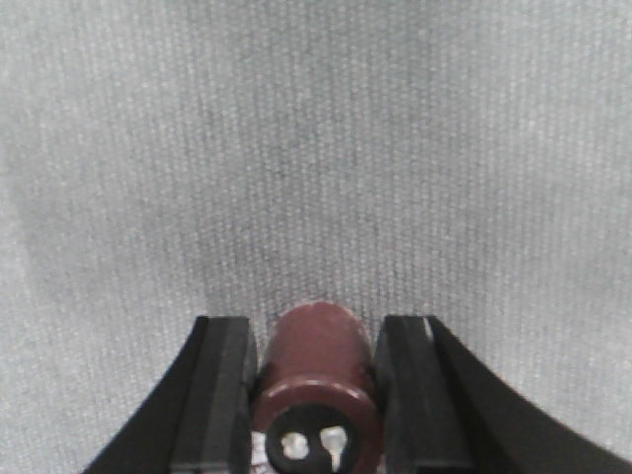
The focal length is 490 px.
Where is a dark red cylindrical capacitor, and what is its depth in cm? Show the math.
Position in the image: (314, 395)
Opposite edges: (258, 388), (374, 388)
Size in the image = 374 - 258 = 116 px
Real size ~ 2.3 cm
Distance = focal length * real size / size in the image = 490 * 2.3 / 116 = 9.7 cm
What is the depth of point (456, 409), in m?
0.08
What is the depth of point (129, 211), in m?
0.13
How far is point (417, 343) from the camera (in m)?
0.10
